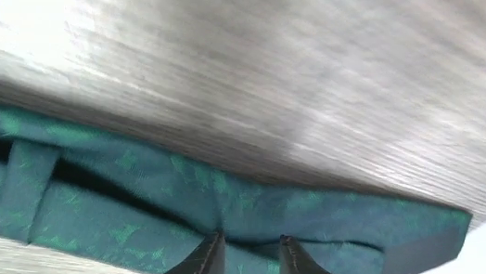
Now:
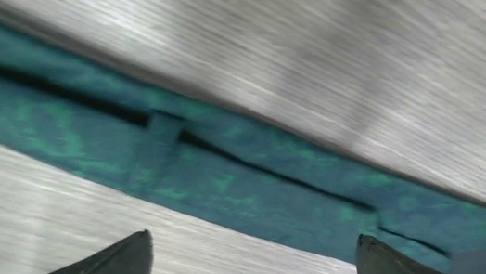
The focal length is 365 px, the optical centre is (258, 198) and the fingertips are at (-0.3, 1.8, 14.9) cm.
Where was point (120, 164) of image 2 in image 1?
out of view
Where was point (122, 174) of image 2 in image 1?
out of view
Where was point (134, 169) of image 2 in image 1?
out of view
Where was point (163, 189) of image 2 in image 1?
[45, 238]
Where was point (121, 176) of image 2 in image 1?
out of view
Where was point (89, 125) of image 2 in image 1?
out of view
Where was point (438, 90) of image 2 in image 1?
[368, 86]
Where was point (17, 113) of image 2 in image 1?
out of view
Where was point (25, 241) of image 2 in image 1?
out of view
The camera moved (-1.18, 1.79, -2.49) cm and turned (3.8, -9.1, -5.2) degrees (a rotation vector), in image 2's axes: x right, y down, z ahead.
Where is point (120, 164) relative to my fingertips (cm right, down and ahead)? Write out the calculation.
Match in image 1: out of view, so can't triangulate
Depth: about 17.6 cm
Right of the camera = (x - centre x) * depth / focal length = (120 - 258) * 17.6 / 365 = -6.7 cm
Down from the camera = (y - centre y) * depth / focal length = (164 - 198) * 17.6 / 365 = -1.6 cm
Offset = (right, down, depth) - fingertips = (-6.7, -1.6, 17.6) - (-0.3, 1.8, 14.9) = (-6.4, -3.4, 2.7) cm
Between the fingers? no
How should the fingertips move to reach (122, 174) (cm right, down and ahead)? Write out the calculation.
Match in image 1: out of view, so can't triangulate
Depth: about 17.9 cm
Right of the camera = (x - centre x) * depth / focal length = (122 - 258) * 17.9 / 365 = -6.7 cm
Down from the camera = (y - centre y) * depth / focal length = (174 - 198) * 17.9 / 365 = -1.2 cm
Offset = (right, down, depth) - fingertips = (-6.7, -1.2, 17.9) - (-0.3, 1.8, 14.9) = (-6.4, -3.0, 3.0) cm
Between the fingers? no
